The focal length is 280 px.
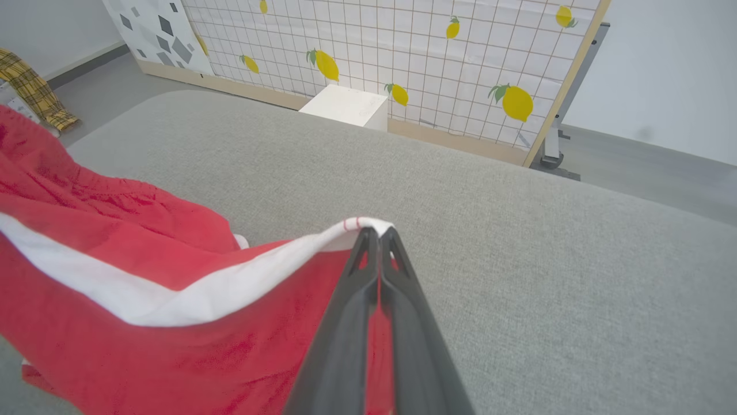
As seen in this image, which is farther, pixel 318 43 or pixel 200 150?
pixel 318 43

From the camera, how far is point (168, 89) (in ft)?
4.203

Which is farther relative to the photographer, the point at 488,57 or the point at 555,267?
the point at 488,57

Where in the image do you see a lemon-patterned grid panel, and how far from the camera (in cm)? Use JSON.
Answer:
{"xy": [403, 51], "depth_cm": 77.6}

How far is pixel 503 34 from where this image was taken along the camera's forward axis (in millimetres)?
646

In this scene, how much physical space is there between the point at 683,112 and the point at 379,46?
80.6 centimetres

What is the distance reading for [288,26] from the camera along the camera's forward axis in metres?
0.874

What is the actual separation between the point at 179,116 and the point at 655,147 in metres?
1.177

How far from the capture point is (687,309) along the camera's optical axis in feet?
0.762

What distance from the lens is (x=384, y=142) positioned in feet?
1.311

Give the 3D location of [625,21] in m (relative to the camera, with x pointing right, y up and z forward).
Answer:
(0.585, 0.419, 0.623)

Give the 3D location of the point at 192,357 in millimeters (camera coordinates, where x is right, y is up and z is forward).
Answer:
(-118, -102, 187)

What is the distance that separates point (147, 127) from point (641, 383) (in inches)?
25.97

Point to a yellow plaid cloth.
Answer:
(31, 86)

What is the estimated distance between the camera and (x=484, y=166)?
37.0 cm

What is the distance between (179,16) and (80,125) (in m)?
0.628

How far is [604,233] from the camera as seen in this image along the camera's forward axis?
28.7 cm

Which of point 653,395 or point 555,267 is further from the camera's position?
point 555,267

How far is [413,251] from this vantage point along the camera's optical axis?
274 millimetres
